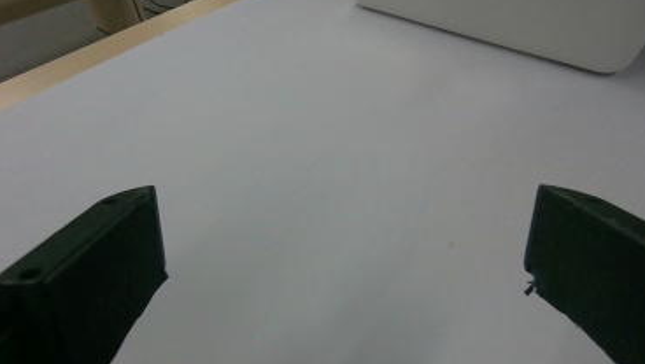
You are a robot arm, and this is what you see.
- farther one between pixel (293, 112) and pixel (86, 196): pixel (293, 112)
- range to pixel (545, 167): 25.0cm
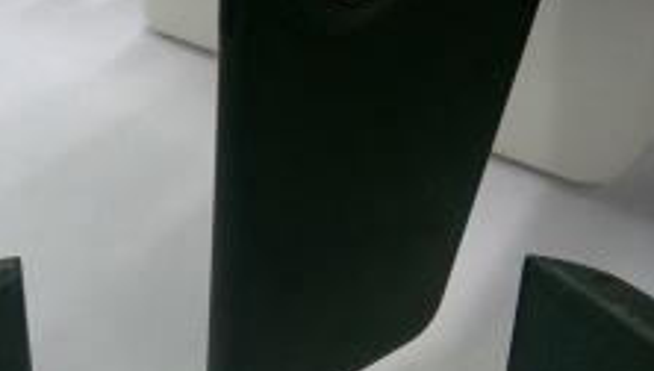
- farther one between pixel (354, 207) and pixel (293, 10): pixel (354, 207)
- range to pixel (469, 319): 23.9cm
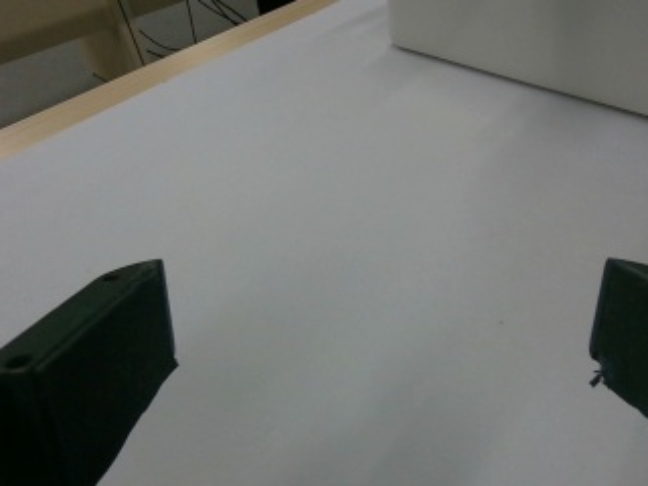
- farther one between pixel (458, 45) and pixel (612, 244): pixel (458, 45)
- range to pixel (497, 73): 36.1cm
